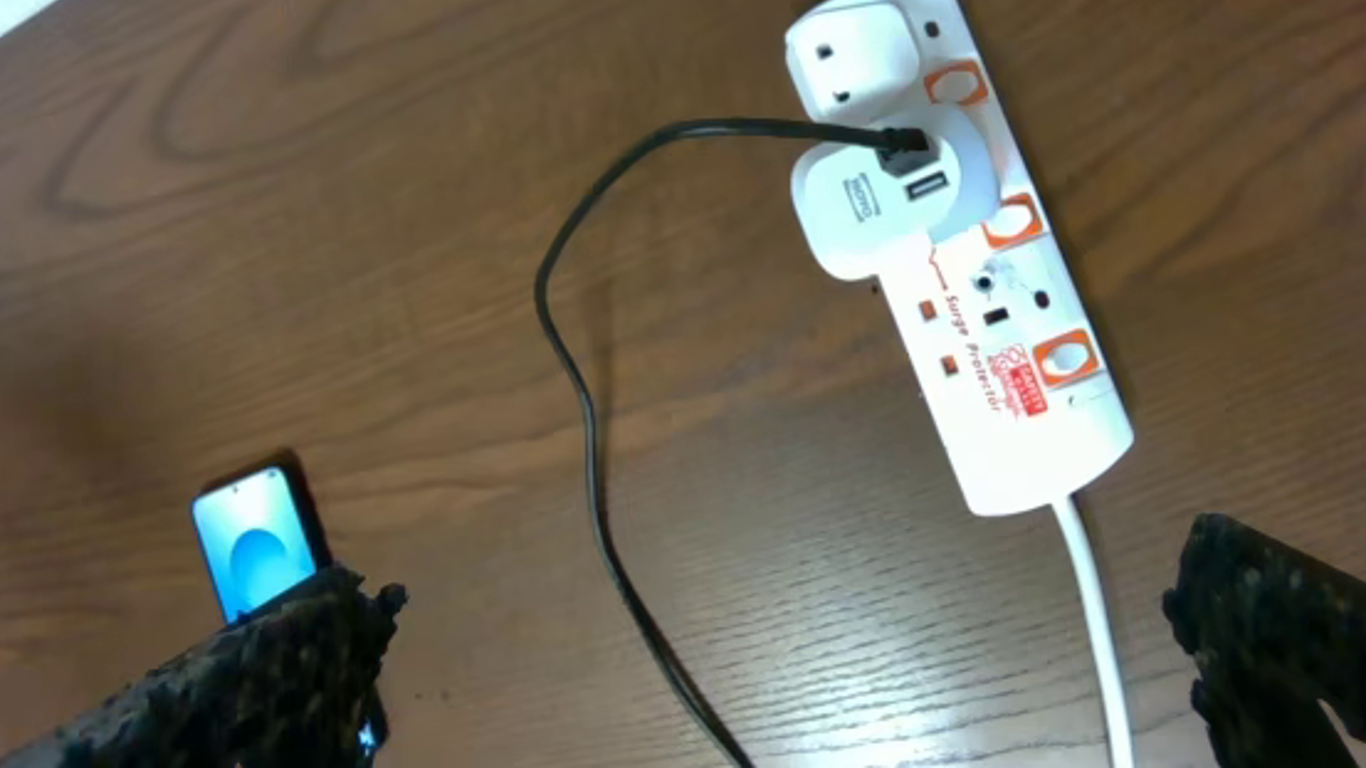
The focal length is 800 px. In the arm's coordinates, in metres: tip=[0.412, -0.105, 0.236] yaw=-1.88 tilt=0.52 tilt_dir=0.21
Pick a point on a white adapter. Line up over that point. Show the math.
White adapter: pixel (939, 228)
Going straight down, the gripper lands at: (908, 414)
Error right in the picture ≈ 0.014 m
Error up in the picture ≈ 0.070 m
Picture right, in the arm's axes = (cos(yaw), sin(yaw)) = (cos(-1.88), sin(-1.88)) = (-0.304, -0.953)
Picture up, in the arm's axes = (-sin(yaw), cos(yaw)) = (0.953, -0.304)
Move = error right * picture right + error up * picture up = 0.014 * (-0.304, -0.953) + 0.070 * (0.953, -0.304) = (0.062, -0.035) m
Goal = tip + move = (0.412, -0.105) + (0.062, -0.035) = (0.474, -0.140) m
Distance to move = sqrt(0.062^2 + (-0.035)^2) = 0.071 m
Lined up to begin with (within 0.02 m)? 0.071 >= 0.02, so no
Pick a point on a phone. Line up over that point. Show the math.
Phone: pixel (260, 529)
Going straight down, the gripper lands at: (908, 414)
Error right in the picture ≈ -0.336 m
Error up in the picture ≈ -0.072 m
Picture right, in the arm's axes = (cos(yaw), sin(yaw)) = (cos(-1.88), sin(-1.88)) = (-0.304, -0.953)
Picture up, in the arm's axes = (-sin(yaw), cos(yaw)) = (0.953, -0.304)
Move = error right * picture right + error up * picture up = -0.336 * (-0.304, -0.953) + (-0.072) * (0.953, -0.304) = (0.034, 0.342) m
Goal = tip + move = (0.412, -0.105) + (0.034, 0.342) = (0.446, 0.237) m
Distance to move = sqrt(0.034^2 + 0.342^2) = 0.344 m
Lined up to begin with (within 0.02 m)? 0.344 >= 0.02, so no
